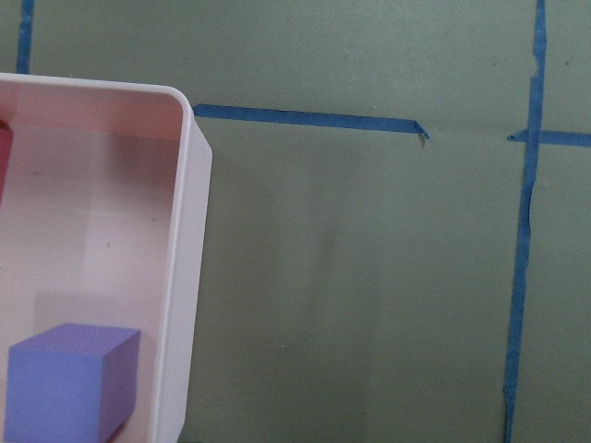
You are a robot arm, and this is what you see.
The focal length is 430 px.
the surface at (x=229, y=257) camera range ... 32.9 cm
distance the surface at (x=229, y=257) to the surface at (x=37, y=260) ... 14.9 cm
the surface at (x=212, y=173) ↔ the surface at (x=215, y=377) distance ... 15.8 cm
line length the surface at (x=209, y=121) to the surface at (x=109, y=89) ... 10.8 cm
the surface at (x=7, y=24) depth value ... 33.3 cm
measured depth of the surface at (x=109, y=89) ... 22.8 cm
